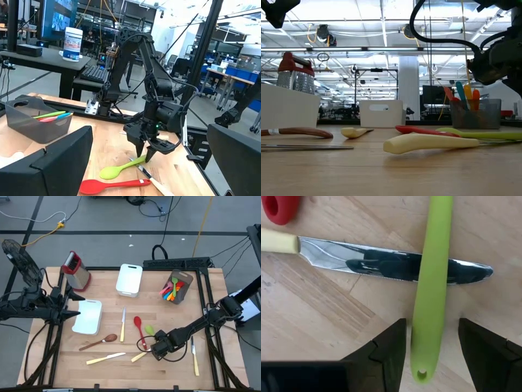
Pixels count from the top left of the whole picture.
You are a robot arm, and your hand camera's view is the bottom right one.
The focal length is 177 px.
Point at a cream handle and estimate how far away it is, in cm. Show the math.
Location: (267, 238)
Opposite edges: (268, 251), (269, 230)
Size in the image = √((269 - 268)² + (251 - 230)²) = 21 px
True size ≈ 1.1 cm
Distance = focal length · true size / size in the image = 177 · 1.1 / 21 = 9.3 cm
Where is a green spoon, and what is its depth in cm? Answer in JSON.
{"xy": [430, 277], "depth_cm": 8.3}
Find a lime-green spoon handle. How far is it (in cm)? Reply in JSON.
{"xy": [430, 289], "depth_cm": 8.4}
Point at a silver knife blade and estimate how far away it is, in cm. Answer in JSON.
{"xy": [387, 260], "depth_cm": 9.1}
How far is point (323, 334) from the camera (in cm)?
11.3
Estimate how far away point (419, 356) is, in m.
0.093
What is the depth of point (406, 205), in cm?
8.3
